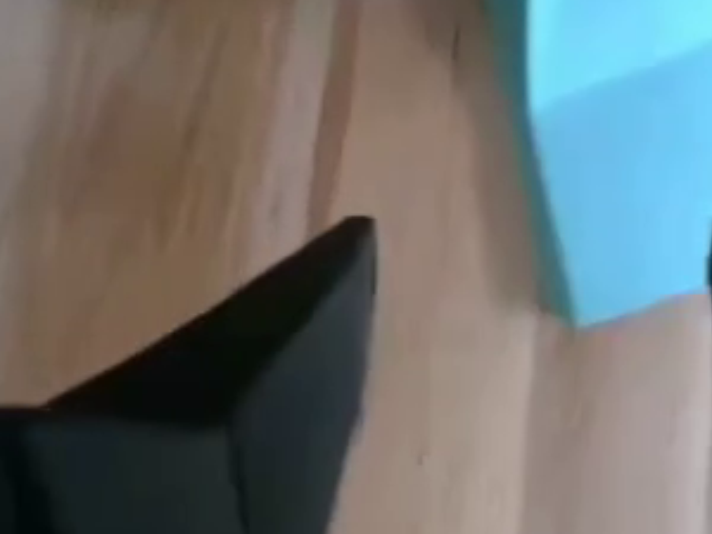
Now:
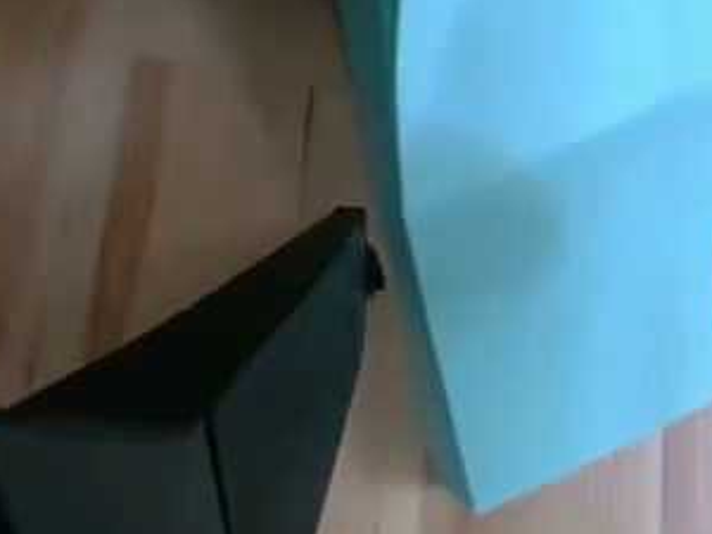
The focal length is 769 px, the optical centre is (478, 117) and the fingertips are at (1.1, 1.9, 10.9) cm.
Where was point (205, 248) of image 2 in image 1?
[387, 130]
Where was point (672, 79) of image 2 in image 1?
out of view
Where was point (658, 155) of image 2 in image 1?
out of view
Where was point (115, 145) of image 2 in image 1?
[326, 53]
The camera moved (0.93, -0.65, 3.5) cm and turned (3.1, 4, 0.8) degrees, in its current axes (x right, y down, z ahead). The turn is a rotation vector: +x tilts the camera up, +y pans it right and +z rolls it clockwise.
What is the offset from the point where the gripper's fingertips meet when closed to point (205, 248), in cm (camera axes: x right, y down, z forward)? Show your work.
Same point in image 1: (387, 130)
Lens distortion: small
Without the rotation = (387, 130) rotated by (-3.1, -4, -0.8) degrees = (332, 174)
Shift in x = 332 - 205 = 127 px
Pixels from centre = 332 - 478 = -146 px
Depth = (focal length * move right - pixels from centre * move ahead) / shift = (769 * 0.93 - (-146) * 3.5) / 127 = (715.17 - (-511)) / 127 = 1226.17 / 127 = 9.7 cm
Right of the camera = (x - centre x) * depth / focal length = (205 - 478) * 9.7 / 769 = -3.4 cm
Down from the camera = (y - centre y) * depth / focal length = (248 - 117) * 9.7 / 769 = 1.7 cm
From the fingertips = (right, down, depth) - fingertips = (-3.4, 1.7, 9.7) - (1.1, 1.9, 10.9) = (-4.5, -0.2, -1.2) cm
Between the fingers? maybe
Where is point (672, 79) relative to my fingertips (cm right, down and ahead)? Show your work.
Same point in image 1: out of view, so can't triangulate
Depth by eye: about 13.3 cm
Right of the camera = (x - centre x) * depth / focal length = (672 - 478) * 13.3 / 769 = 3.4 cm
Down from the camera = (y - centre y) * depth / focal length = (79 - 117) * 13.3 / 769 = -0.7 cm
From the fingertips = (right, down, depth) - fingertips = (3.4, -0.7, 13.3) - (1.1, 1.9, 10.9) = (2.3, -2.6, 2.4) cm
Between the fingers? no
